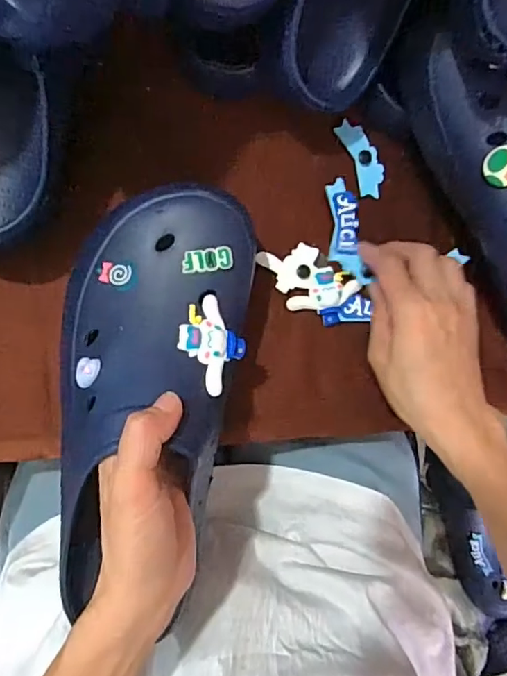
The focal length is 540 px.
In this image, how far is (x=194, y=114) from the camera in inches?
16.43

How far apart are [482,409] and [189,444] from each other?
18.5 cm

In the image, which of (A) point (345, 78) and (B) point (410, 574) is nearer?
(A) point (345, 78)

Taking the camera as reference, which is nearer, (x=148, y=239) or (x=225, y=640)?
(x=148, y=239)

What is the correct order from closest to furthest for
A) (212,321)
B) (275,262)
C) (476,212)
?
(212,321), (476,212), (275,262)

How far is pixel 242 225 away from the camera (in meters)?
0.340

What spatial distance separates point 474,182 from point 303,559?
328mm

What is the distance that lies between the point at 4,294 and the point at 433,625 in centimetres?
44.8

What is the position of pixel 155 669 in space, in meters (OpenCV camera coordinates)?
(-0.070, 0.237, 0.394)

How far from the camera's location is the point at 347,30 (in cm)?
36.3

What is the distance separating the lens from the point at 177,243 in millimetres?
330

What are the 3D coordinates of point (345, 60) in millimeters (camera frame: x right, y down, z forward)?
(65, -195, 373)

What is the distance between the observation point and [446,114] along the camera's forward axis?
0.343 metres

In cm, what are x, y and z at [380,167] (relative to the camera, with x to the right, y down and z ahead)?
(10.0, -13.4, 42.0)

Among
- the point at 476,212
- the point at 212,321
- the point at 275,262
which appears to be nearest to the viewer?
the point at 212,321

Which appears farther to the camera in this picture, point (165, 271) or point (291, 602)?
point (291, 602)

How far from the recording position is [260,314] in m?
0.404

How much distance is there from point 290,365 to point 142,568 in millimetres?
191

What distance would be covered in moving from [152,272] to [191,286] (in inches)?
1.02

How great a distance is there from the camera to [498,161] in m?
0.330

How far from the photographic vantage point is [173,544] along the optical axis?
28.0cm

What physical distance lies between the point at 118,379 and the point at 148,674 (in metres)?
0.230

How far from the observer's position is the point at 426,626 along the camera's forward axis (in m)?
0.473
